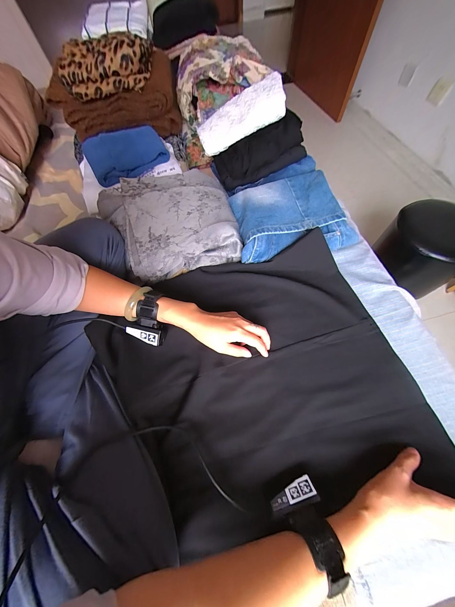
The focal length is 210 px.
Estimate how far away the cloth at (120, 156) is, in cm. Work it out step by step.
Endpoints: (90, 167), (164, 141)
True size ≈ 20.5 cm
Size in pixels = √((164 − 90)² + (167 − 141)²) = 78 px
Distance = focal length × true size / size in pixels = 210 × 20.5 / 78 = 55.2 cm
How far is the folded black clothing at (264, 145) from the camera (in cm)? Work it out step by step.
Endpoints: (217, 177), (302, 122)
True size ≈ 26.3 cm
Size in pixels = √((302 − 217)² + (177 − 122)²) = 101 px
Distance = focal length × true size / size in pixels = 210 × 26.3 / 101 = 54.7 cm
